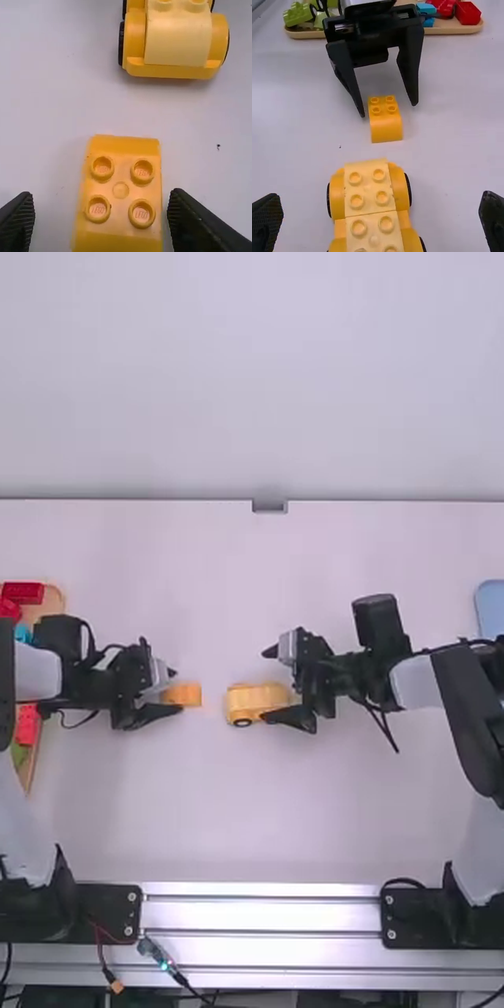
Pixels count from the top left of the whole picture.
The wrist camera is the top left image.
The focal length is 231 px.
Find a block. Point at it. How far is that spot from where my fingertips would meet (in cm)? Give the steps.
Where the fingertips would meet: at (101, 202), depth ~ 9.5 cm
Block: at (121, 196), depth ~ 8.8 cm
Forward = object depth - fingertip depth = 8.8 - 9.5 = -0.7 cm
Right of the fingertips ~ 0.7 cm
Down from the fingertips ~ -0.5 cm
Distance = sqrt(forward**2 + right**2 + down**2) = sqrt((-0.7)**2 + 0.7**2 + (-0.5)**2) = 1.1 cm
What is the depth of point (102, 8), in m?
0.190
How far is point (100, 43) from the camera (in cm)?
16.7
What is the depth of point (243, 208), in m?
0.103
